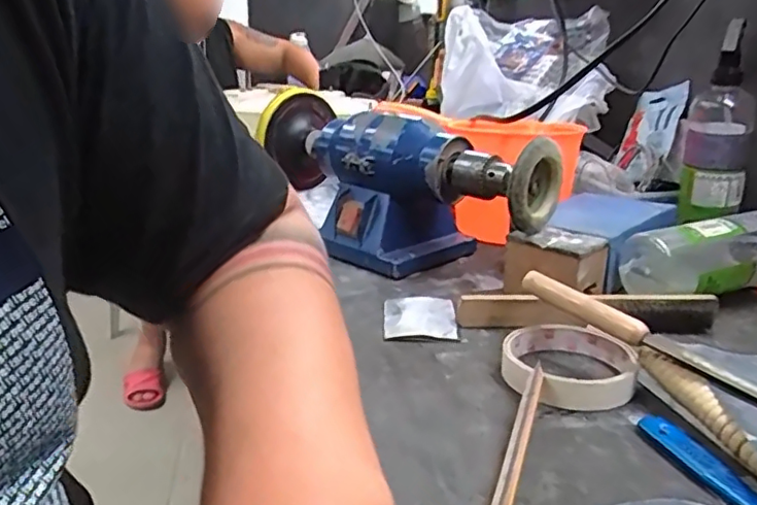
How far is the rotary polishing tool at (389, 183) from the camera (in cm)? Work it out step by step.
Edge pixels: (255, 133), (560, 195)
True size across the view: about 31.8 cm
Size in the image = sqrt((560 - 255)^2 + (195 - 133)^2) = 311 px
Focal length: about 610 px
Depth = focal length * true size / size in the image = 610 * 31.8 / 311 = 62.4 cm
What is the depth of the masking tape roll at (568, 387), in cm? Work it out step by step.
Edge pixels: (500, 360), (637, 374)
True size across the view: about 9.0 cm
Size in the image = sqrt((637 - 500)^2 + (374 - 360)^2) = 138 px
Depth = focal length * true size / size in the image = 610 * 9.0 / 138 = 39.8 cm
